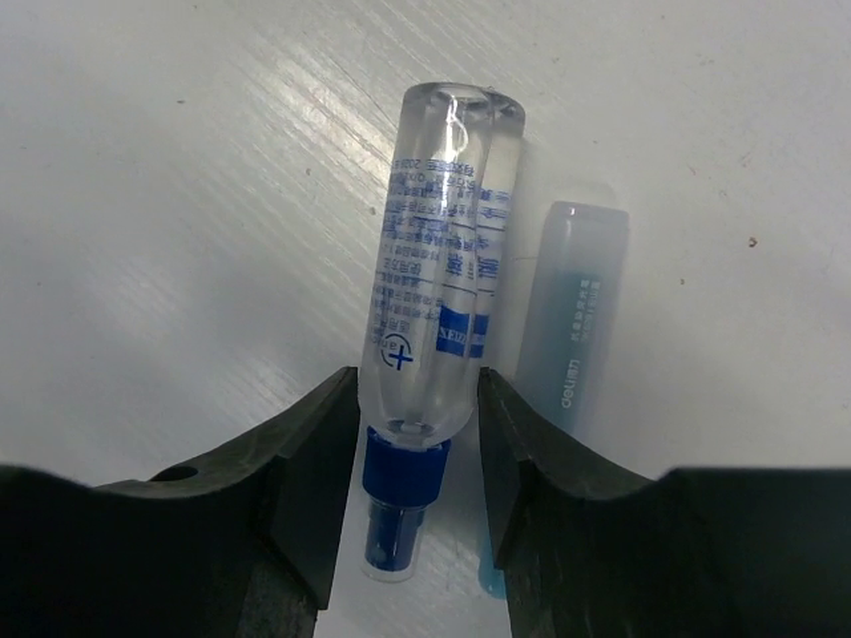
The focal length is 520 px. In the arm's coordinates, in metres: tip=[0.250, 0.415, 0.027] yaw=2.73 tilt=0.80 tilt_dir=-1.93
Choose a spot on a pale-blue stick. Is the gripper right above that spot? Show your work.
Pale-blue stick: at (575, 319)
Going straight down, the gripper lands at: (416, 382)
Gap right in the picture ≈ 0.044 m
Gap up in the picture ≈ 0.018 m
Picture right, in the arm's axes = (cos(yaw), sin(yaw)) = (cos(2.73), sin(2.73)) = (-0.916, 0.400)
Picture up, in the arm's axes = (-sin(yaw), cos(yaw)) = (-0.400, -0.916)
Move = gap right · picture right + gap up · picture up = 0.044 · (-0.916, 0.400) + 0.018 · (-0.400, -0.916) = (-0.048, 0.001) m
Target = tip + move = (0.250, 0.415) + (-0.048, 0.001) = (0.202, 0.416) m
Length of the move = √((-0.048)² + 0.001²) = 0.048 m
Lined up (within 0.02 m)? 0.048 ≥ 0.02, so no
